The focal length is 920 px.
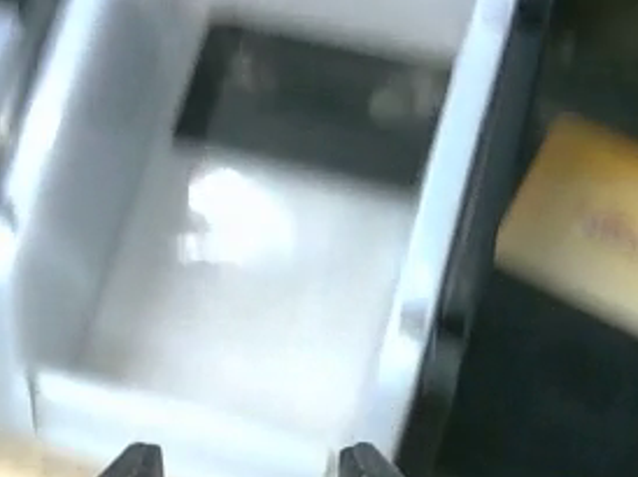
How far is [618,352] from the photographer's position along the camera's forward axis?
299 mm

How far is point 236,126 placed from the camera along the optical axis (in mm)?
329

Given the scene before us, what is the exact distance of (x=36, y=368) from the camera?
263 mm

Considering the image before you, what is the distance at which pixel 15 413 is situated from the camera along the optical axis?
26.2 cm

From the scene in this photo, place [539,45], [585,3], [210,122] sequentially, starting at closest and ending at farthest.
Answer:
[539,45] → [585,3] → [210,122]

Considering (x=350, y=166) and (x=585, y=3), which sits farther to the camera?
(x=350, y=166)

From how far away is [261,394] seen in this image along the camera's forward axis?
0.299 meters

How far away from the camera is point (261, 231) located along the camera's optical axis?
31.7 cm

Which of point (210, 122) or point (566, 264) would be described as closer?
point (566, 264)

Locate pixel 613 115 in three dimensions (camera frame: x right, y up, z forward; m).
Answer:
(0.098, 0.040, 0.323)

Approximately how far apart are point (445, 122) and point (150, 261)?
0.120 meters

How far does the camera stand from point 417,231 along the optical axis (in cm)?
23.6

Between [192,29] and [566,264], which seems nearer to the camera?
[566,264]

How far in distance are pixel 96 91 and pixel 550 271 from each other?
0.155 meters

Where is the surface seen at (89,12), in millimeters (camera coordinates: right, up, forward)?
(-63, 61, 256)

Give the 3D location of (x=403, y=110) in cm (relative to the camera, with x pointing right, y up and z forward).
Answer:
(2.9, 4.3, 32.7)

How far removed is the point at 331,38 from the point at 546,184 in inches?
3.54

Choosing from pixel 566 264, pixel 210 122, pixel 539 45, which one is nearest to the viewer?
pixel 539 45

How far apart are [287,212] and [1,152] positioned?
0.105m

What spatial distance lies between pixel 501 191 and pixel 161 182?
133mm

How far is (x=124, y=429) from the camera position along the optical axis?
258 mm

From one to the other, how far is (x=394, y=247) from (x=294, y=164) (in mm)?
46

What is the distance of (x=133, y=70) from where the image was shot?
288mm
